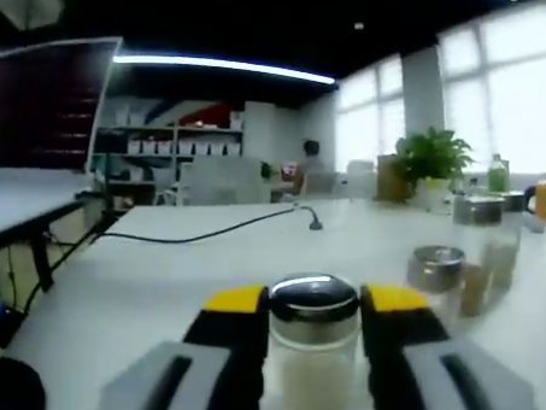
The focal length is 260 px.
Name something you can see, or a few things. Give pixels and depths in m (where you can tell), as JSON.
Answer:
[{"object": "white worktop", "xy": [154, 287], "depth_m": 0.293}, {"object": "glass seasoning bottle", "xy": [312, 353]}, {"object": "shiny metal cap", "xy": [312, 309], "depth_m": 0.091}, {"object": "black cable", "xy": [210, 235]}]

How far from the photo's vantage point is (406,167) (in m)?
0.988

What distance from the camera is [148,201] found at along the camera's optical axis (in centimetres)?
477.4

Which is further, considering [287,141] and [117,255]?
[287,141]

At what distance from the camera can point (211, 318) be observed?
84 mm

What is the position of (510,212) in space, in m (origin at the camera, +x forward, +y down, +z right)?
(0.195, 0.020, 0.271)

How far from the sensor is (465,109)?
1984 mm

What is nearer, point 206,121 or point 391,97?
point 391,97

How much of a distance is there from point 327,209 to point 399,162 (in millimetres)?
410

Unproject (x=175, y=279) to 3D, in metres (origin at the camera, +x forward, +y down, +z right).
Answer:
(0.328, 0.106, -0.141)

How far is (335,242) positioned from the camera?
1.702 ft

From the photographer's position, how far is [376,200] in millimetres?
1207

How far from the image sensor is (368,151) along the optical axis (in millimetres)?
3719

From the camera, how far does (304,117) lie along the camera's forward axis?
19.172 feet

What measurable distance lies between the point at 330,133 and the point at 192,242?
15.220 feet

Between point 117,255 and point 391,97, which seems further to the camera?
point 391,97

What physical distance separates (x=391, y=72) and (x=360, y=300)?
3908mm

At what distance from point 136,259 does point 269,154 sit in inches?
207.65
